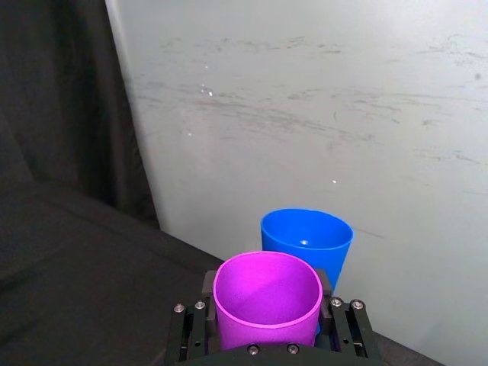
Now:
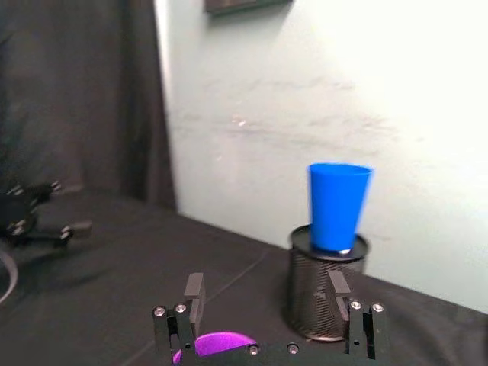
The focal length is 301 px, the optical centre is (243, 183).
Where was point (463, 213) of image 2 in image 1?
[474, 215]
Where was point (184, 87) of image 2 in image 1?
[142, 47]
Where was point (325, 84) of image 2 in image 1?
[308, 45]
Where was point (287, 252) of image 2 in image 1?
hidden
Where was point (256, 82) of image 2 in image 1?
[223, 42]
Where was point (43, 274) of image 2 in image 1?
out of view
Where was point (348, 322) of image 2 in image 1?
on the gripper
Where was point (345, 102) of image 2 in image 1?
[333, 71]
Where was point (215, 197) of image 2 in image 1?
[190, 177]
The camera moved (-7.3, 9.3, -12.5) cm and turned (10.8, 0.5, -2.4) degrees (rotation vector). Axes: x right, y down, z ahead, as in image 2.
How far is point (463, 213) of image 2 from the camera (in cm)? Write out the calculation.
Match in image 1: (474, 215)
Lens distortion: small
With the camera's turn undone = (474, 215) rotated by (-10.8, -0.5, 2.4) degrees = (477, 284)
Disparity in y = 284 - 213 = 71 px
Pixels from centre = 284 - 183 = 101 px
Depth = (focal length · move down - pixels from centre · move ahead) / disparity = (301 · 9.3 - 101 · (-12.5)) / 71 = (2799.3 - (-1262.5)) / 71 = 4061.8 / 71 = 57.2 cm
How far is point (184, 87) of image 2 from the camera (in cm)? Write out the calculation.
Match in image 1: (142, 47)
Lens distortion: small
With the camera's turn undone = (142, 47) rotated by (-10.8, -0.5, 2.4) degrees = (150, 107)
Disparity in x = 150 - 184 = -34 px
Pixels from centre = 150 - 243 = -93 px
Depth = (focal length · move right - pixels from centre · move ahead) / disparity = (301 · (-7.3) - (-93) · (-12.5)) / (-34) = (-2197.3 - 1162.5) / (-34) = -3359.8 / (-34) = 98.8 cm
